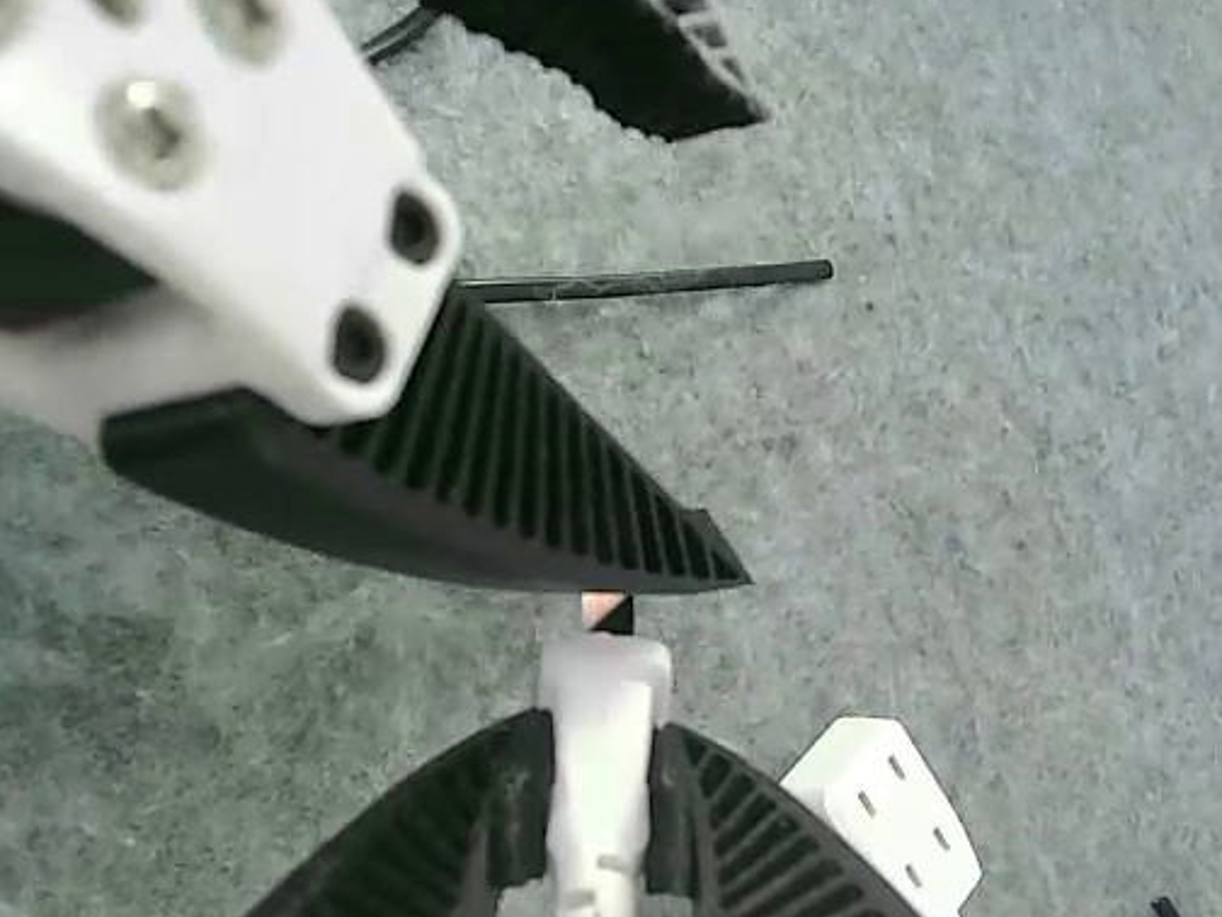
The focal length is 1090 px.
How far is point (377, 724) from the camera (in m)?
0.22
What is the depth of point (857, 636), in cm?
28.1
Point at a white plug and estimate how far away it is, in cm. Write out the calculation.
Position in the image: (861, 777)
Endpoints: (823, 737), (975, 882)
Size in the image = √((975 - 823)² + (882 - 737)²) = 210 px
True size ≈ 5.0 cm
Depth = focal length · true size / size in the image = 1090 · 5.0 / 210 = 26.0 cm
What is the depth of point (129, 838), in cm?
19.6
